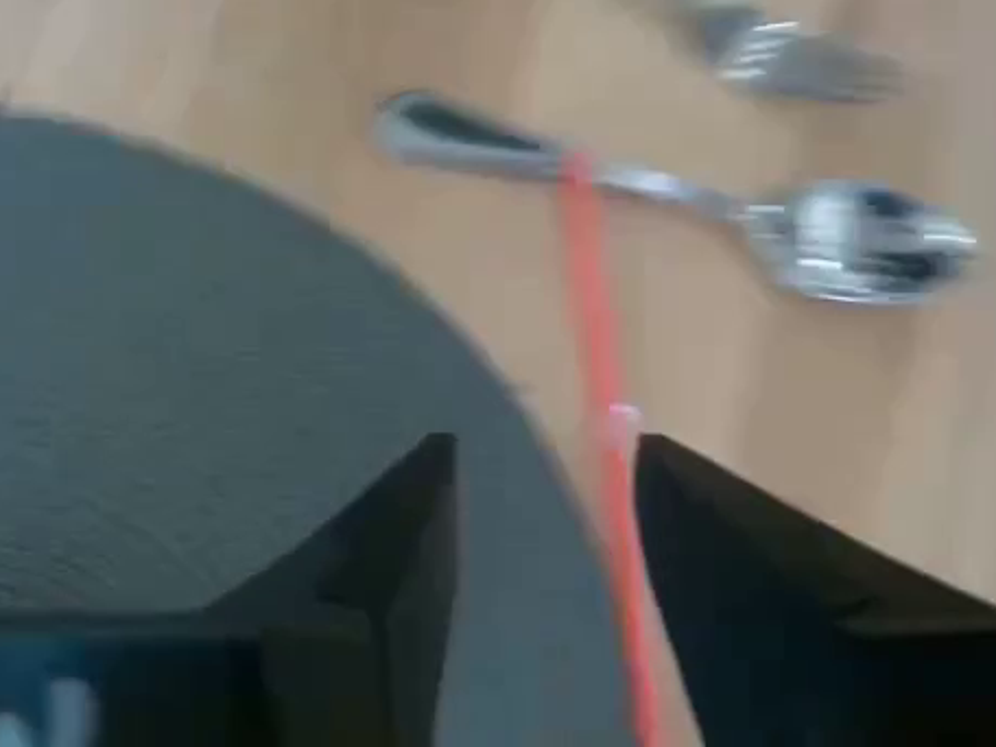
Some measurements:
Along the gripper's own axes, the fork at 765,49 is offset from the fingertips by 95 mm right, 66 mm up and 178 mm forward.
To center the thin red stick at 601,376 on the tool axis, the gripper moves 30 mm right and 29 mm down.
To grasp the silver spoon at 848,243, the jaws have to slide right.
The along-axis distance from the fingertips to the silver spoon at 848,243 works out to 142 mm.
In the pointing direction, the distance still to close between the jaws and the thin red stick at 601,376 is 104 mm.
